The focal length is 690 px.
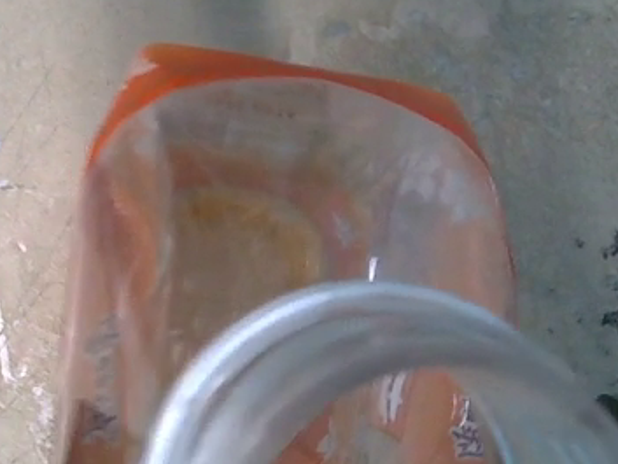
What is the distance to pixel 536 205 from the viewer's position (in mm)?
256

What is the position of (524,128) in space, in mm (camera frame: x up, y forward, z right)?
(38, 257, 79)

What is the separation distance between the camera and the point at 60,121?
0.225 meters

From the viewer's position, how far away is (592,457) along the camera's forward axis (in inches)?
3.79

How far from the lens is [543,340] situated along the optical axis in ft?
0.828

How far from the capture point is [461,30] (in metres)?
0.255

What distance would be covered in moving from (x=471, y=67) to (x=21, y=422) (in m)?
0.199

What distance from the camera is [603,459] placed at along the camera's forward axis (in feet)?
0.309

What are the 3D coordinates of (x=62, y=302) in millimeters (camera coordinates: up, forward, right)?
(-23, 221, -81)

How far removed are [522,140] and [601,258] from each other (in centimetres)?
5.2

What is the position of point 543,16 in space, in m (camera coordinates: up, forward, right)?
(0.082, 0.262, 0.089)

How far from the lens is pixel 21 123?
223 millimetres

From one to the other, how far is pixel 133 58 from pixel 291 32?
0.056m

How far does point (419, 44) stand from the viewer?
25.1cm

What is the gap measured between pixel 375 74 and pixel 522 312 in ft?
0.329

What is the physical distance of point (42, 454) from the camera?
21.8cm

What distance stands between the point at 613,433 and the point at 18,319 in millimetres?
184
